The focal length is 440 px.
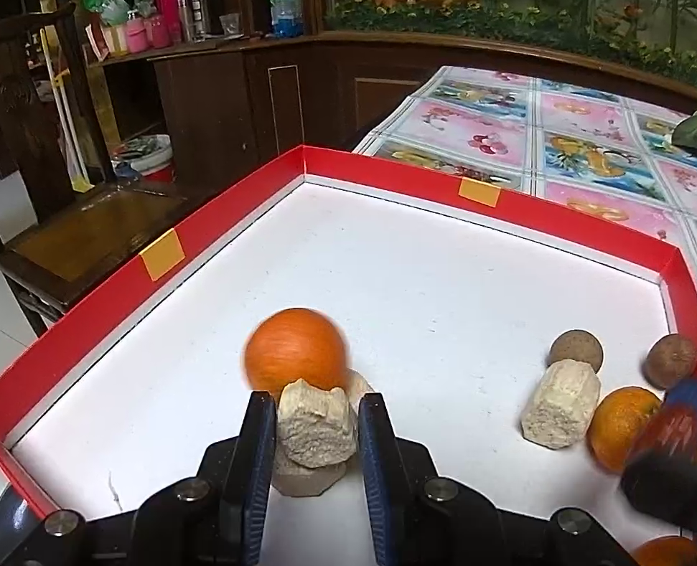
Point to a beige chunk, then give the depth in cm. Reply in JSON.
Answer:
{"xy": [315, 426], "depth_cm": 11.2}

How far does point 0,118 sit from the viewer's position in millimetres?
699

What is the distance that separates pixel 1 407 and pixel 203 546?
128mm

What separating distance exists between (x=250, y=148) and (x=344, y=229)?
132.7 cm

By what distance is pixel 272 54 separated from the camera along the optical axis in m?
1.296

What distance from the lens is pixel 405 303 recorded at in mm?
205

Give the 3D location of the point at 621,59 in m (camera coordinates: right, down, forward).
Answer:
(0.846, -0.679, 1.040)

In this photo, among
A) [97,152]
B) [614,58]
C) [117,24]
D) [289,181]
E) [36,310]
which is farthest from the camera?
[117,24]

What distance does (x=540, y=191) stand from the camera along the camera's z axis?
32.6cm

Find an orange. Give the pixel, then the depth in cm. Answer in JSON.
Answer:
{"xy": [297, 351], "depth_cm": 12.6}

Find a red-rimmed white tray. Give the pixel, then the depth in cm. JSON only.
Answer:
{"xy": [171, 254], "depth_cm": 20.8}

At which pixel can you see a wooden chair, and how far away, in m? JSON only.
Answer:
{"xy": [71, 207], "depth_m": 0.905}

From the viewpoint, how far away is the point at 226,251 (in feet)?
0.780

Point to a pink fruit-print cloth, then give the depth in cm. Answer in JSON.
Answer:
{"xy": [645, 178], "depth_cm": 35.6}

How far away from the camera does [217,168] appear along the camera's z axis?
1.570 m

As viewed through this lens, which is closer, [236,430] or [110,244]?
[236,430]

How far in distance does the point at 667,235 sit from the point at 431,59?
1130 mm

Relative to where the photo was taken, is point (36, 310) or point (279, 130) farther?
point (279, 130)

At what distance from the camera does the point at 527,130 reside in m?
0.440

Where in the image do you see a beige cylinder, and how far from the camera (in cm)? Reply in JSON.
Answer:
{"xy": [559, 404], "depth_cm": 13.0}

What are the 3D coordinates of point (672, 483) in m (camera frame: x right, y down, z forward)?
(0.069, 0.041, 0.067)

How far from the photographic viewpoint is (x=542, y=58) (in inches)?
42.20

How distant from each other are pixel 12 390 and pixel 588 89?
0.734 meters
